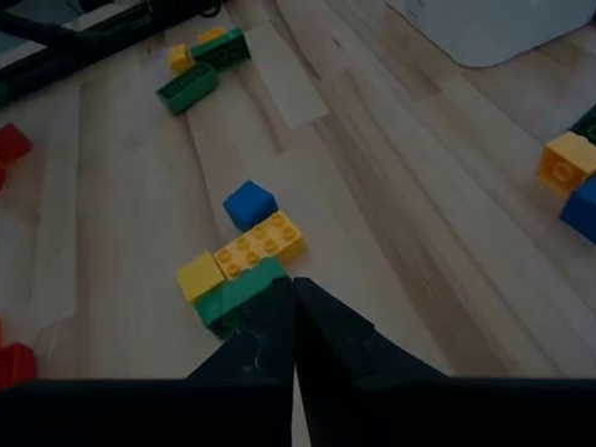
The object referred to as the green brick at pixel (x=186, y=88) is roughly 0.067 m long.
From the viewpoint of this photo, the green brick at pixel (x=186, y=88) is 0.441 m away.
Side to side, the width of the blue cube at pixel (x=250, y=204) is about 0.035 m.
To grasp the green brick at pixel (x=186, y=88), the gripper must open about 0.037 m.
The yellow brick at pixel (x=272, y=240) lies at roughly 0.295 m from the camera.
